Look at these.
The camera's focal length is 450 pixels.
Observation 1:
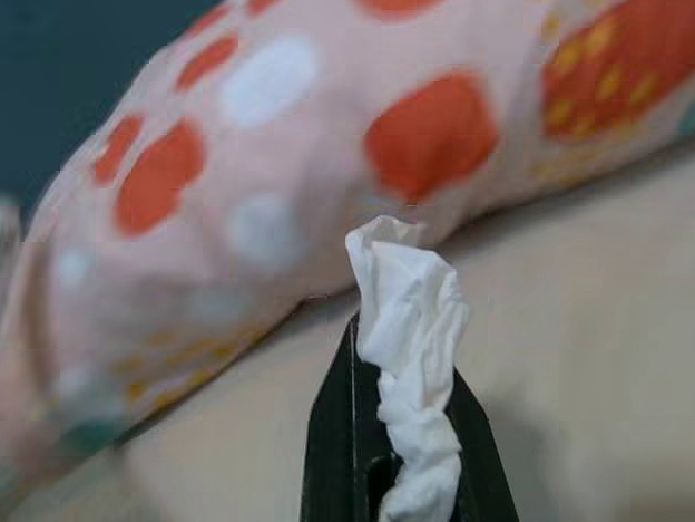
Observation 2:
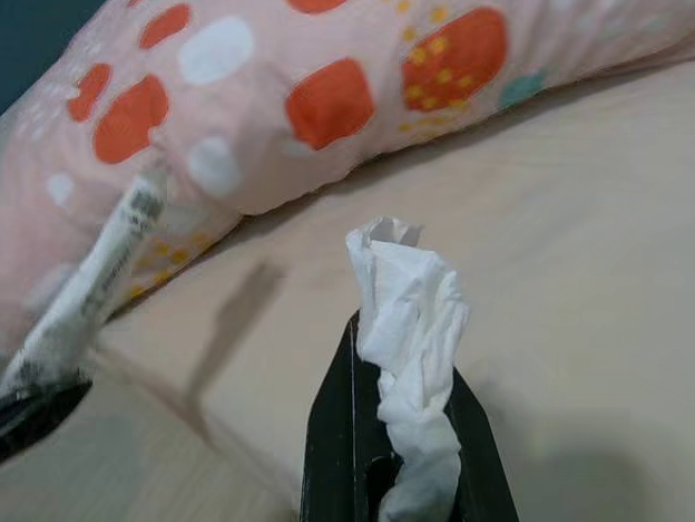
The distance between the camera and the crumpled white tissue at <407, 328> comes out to 0.079m.
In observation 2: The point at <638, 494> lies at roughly 0.174m from the camera.
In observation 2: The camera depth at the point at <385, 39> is 0.265m.
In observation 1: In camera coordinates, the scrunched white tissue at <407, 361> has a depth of 0.075m.
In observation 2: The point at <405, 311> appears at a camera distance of 0.079m.
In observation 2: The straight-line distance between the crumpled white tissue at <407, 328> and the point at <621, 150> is 0.268m.
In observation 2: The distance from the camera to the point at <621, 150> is 0.279m.
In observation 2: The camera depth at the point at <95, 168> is 0.299m.
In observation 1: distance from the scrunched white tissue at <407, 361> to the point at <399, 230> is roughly 0.043m
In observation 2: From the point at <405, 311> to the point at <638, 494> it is 0.159m.
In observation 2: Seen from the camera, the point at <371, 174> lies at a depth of 0.350m.
